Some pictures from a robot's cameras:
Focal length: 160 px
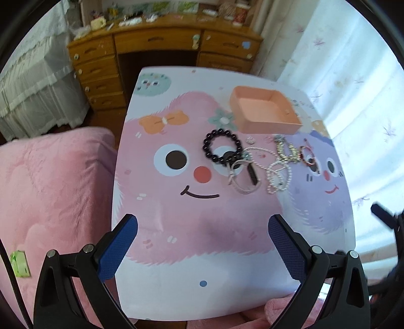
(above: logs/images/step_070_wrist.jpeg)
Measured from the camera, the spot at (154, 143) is 12.0 inches away.
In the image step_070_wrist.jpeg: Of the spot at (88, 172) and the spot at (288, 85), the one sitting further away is the spot at (288, 85).
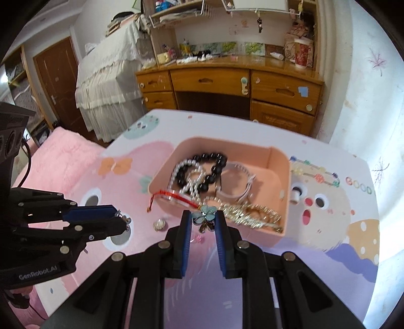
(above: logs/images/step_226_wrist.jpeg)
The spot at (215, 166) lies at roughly 8.4 inches from the camera.
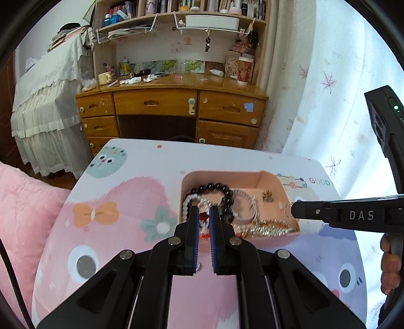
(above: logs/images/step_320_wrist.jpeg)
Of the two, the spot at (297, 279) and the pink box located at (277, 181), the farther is the pink box located at (277, 181).
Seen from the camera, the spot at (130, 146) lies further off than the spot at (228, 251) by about 12.5 inches.
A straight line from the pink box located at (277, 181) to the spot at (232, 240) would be 8.8 inches long.
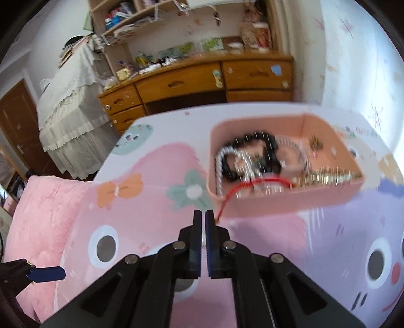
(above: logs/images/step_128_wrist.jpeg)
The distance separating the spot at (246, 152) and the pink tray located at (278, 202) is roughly 3.7 inches.
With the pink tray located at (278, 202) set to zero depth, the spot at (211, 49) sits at 30.1 inches.
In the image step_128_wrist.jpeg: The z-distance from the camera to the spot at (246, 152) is 8.1 inches.
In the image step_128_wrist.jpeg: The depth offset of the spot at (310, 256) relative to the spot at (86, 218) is -3.8 inches.
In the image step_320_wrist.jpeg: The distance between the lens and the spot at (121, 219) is 9.2 inches.
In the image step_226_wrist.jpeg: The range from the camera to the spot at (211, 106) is 37.0 inches.
